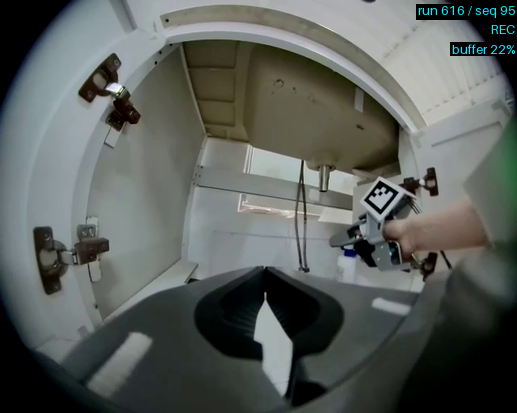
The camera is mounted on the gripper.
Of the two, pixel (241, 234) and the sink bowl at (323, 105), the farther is pixel (241, 234).
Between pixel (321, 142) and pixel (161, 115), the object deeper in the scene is pixel (321, 142).
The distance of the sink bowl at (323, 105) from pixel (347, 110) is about 5.4 centimeters.
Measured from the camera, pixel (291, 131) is 28.4 centimeters away.
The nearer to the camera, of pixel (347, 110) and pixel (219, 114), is pixel (347, 110).
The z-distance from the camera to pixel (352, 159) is 33.7 centimeters.
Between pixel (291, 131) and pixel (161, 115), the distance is 30.4 centimeters.
